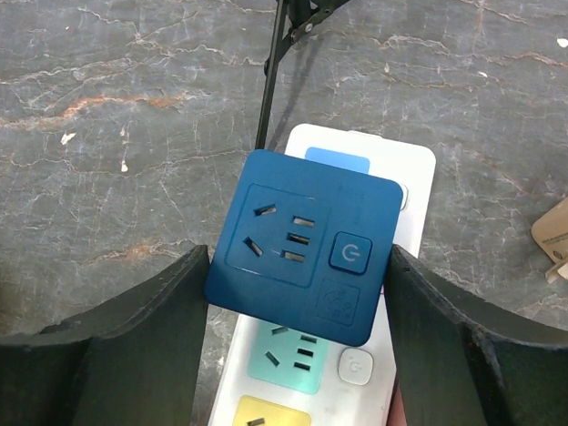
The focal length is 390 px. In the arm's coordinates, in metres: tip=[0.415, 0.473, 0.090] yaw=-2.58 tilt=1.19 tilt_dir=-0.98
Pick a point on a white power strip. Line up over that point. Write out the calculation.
White power strip: pixel (348, 402)
Where the gripper would land: (297, 253)
Error right in the picture ≈ 0.018 m
Error up in the picture ≈ -0.059 m
Picture right, in the arm's axes = (cos(yaw), sin(yaw)) = (cos(-2.58), sin(-2.58)) = (-0.846, -0.533)
Picture up, in the arm's axes = (-sin(yaw), cos(yaw)) = (0.533, -0.846)
Move = error right × picture right + error up × picture up = 0.018 × (-0.846, -0.533) + (-0.059) × (0.533, -0.846) = (-0.047, 0.040) m
New position = tip + move = (0.415, 0.473) + (-0.047, 0.040) = (0.368, 0.513) m
Length of the move = √((-0.047)² + 0.040²) = 0.062 m
Lined up before moving (within 0.02 m)? 0.062 ≥ 0.02, so no
